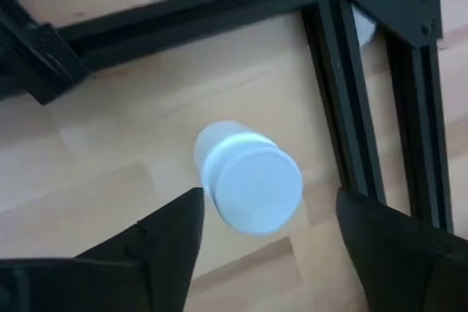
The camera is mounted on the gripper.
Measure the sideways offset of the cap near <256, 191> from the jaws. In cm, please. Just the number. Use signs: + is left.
+0.8

